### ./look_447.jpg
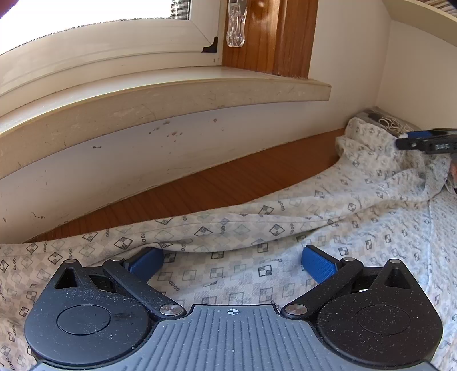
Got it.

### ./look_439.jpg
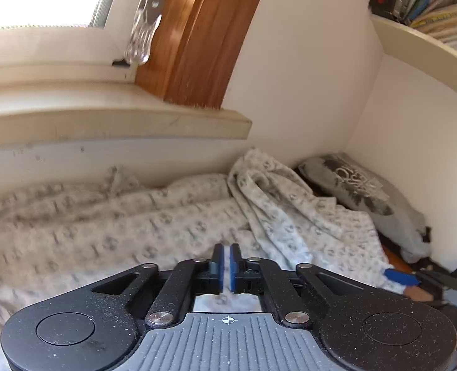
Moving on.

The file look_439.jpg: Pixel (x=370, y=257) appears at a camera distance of two hundred sixty-two millimetres.
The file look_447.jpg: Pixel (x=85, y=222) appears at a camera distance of one hundred sixty-five millimetres.
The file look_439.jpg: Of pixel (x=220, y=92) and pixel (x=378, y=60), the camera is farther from pixel (x=378, y=60).
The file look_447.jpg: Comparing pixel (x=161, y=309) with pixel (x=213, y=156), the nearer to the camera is pixel (x=161, y=309).
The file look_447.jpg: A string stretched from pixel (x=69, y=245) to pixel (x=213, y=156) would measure one hundred eighty-four millimetres.
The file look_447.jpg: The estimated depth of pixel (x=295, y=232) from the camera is one hundred fifty-five millimetres.
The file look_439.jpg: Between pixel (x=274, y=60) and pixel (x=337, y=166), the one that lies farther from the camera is pixel (x=337, y=166).
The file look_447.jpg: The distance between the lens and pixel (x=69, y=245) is one hundred seventeen millimetres.
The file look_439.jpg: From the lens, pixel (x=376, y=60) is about five hundred twenty-eight millimetres away.
